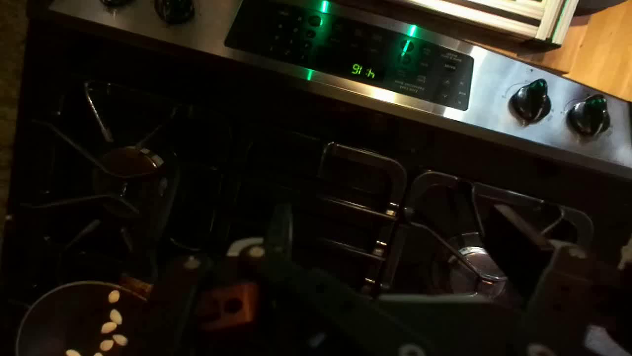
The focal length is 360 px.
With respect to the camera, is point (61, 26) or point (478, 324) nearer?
point (478, 324)

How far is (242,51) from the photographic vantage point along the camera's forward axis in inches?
17.02

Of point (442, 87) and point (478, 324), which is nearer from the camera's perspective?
point (478, 324)

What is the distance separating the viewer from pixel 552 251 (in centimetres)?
12.1

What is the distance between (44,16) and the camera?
0.42 metres

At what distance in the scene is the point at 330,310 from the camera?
0.271 feet

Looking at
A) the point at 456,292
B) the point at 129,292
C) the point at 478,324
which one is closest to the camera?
the point at 478,324

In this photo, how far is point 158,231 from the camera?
1.240ft

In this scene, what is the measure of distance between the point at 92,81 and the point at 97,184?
12.4 cm

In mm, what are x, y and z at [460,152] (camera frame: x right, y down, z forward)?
(174, -33, 442)

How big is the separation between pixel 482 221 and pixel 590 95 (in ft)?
0.77

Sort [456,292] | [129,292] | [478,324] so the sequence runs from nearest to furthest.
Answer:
1. [478,324]
2. [129,292]
3. [456,292]

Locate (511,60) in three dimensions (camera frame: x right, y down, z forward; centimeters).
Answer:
(25.4, -15.6, 47.6)

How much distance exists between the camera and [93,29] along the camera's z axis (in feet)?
1.41

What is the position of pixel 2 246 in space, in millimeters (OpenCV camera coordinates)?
(-396, 84, 455)

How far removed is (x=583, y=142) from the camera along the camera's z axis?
458 millimetres

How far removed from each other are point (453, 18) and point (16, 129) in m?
0.56

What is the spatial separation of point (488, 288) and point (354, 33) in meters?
0.35

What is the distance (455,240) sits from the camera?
17.66 inches

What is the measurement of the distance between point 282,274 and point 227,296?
25 mm

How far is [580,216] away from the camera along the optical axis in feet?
1.40

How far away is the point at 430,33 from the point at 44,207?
1.722 ft
